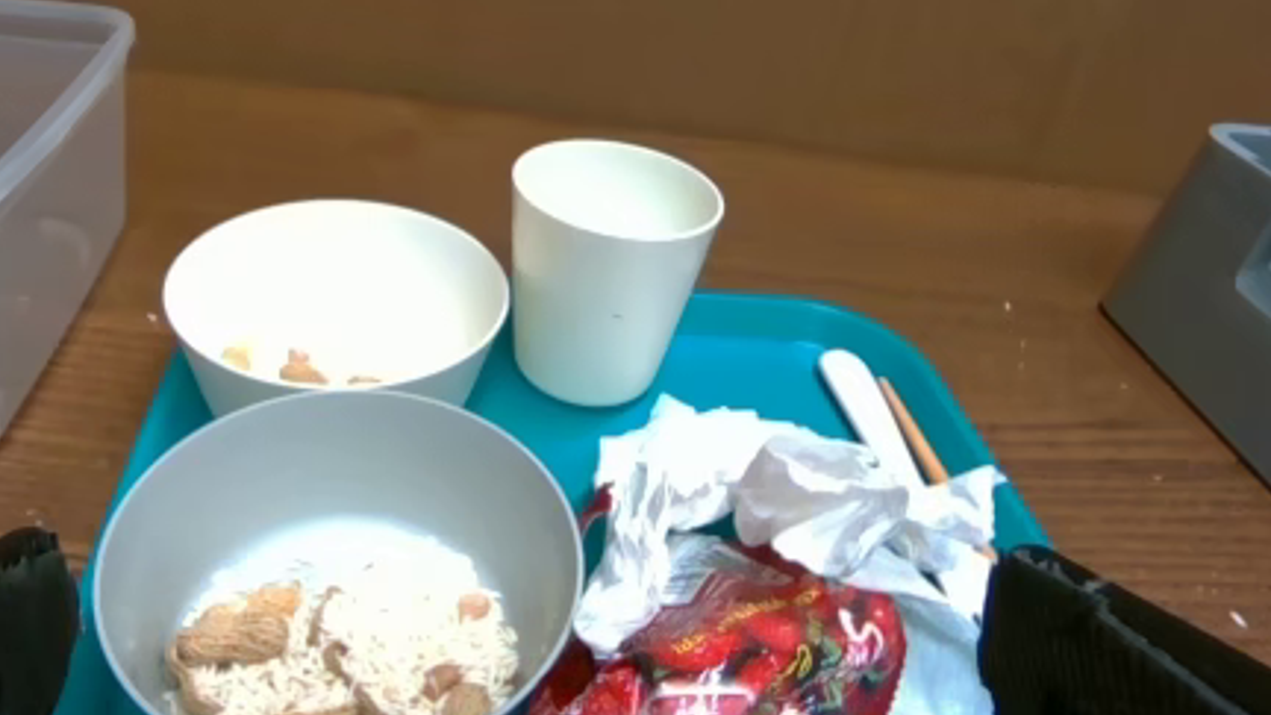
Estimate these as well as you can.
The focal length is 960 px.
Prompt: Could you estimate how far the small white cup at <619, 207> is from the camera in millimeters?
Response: 381

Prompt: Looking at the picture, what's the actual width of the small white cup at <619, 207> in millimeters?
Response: 66

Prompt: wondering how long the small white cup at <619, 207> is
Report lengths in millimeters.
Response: 102

